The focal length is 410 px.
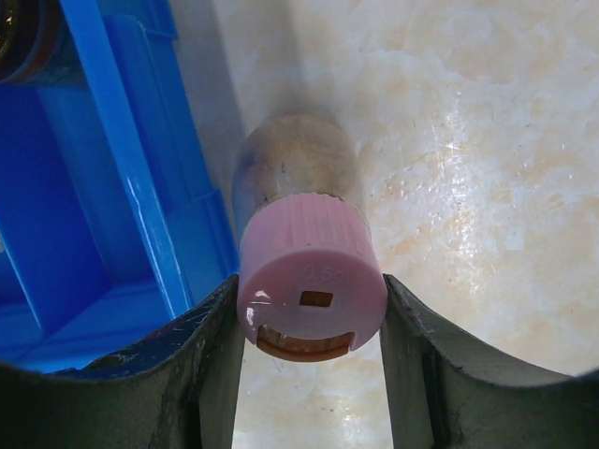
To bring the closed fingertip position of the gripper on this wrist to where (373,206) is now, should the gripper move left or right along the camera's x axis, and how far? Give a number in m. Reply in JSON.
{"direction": "right", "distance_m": 0.036}

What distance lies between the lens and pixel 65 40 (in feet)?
0.55

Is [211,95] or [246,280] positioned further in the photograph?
[211,95]

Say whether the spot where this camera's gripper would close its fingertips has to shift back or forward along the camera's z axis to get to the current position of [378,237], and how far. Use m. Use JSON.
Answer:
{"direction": "forward", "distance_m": 0.086}

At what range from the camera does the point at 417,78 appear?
207 mm

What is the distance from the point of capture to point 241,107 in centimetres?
22.4

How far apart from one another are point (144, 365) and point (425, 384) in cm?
5.2

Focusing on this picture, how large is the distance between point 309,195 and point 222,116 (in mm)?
113

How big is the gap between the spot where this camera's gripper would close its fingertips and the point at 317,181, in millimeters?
40

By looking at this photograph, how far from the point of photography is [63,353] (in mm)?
189

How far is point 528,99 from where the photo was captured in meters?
0.20

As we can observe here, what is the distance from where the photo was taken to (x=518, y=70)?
19.9 cm

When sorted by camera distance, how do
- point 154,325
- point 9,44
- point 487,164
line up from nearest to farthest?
1. point 9,44
2. point 154,325
3. point 487,164

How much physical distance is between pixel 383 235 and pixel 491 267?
0.219 feet

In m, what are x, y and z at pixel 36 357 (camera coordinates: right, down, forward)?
(-0.118, 0.060, 0.189)

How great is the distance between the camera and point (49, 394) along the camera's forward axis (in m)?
0.04

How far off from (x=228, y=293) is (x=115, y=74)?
87mm

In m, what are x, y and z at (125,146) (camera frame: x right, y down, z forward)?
(-0.062, -0.028, 0.150)

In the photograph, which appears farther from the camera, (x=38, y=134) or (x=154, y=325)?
(x=38, y=134)

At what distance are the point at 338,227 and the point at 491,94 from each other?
13.8 cm

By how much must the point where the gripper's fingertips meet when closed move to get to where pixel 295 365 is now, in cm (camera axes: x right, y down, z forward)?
(-0.9, 7.2, 11.9)

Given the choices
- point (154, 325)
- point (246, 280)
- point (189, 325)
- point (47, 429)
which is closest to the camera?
point (47, 429)

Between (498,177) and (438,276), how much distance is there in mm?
66

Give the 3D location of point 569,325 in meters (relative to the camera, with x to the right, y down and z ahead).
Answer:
(0.165, 0.061, 0.234)

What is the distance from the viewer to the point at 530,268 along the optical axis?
0.746 feet

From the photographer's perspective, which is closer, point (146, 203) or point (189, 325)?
point (189, 325)

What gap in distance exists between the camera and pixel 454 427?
6.1cm
